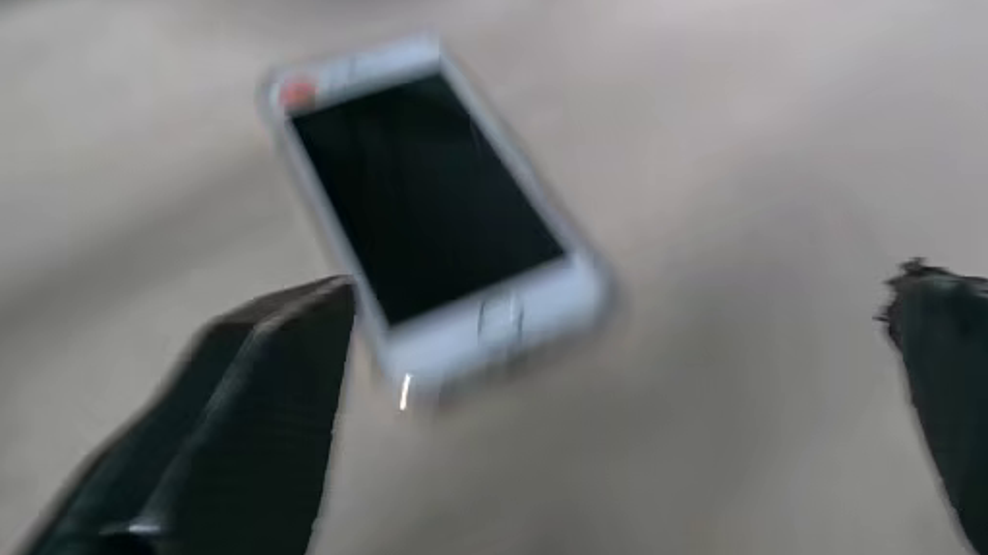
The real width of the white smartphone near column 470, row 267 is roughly 6 cm.
